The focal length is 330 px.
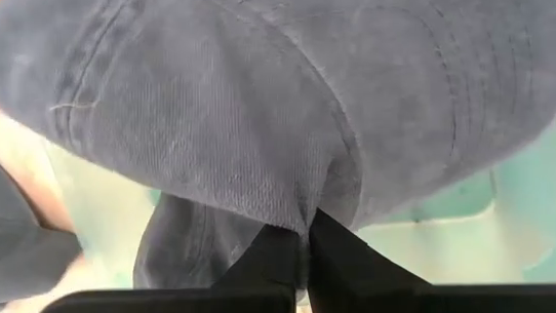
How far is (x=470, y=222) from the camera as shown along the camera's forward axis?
207 millimetres

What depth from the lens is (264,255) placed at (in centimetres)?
7.0

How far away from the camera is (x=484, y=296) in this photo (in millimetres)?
35

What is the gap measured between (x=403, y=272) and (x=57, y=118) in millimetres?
107

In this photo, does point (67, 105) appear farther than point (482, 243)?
No

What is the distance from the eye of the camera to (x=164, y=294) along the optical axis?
3.5 centimetres

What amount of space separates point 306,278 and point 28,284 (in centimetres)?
26.3

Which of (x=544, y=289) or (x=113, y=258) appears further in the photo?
(x=113, y=258)

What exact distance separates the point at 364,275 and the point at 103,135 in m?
0.083

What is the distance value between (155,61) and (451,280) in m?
0.224

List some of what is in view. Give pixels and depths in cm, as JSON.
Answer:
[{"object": "grey hat", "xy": [270, 90], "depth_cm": 9.6}]

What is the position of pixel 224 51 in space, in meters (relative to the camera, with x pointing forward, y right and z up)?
(0.097, -0.016, 0.031)

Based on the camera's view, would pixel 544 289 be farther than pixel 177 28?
No

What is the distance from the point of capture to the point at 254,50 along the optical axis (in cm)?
9.9

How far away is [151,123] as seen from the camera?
95 millimetres

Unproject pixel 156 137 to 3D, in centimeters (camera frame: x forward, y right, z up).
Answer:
(9.5, -3.5, 0.6)

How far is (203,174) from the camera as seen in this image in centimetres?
9.1

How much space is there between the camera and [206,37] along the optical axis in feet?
0.323
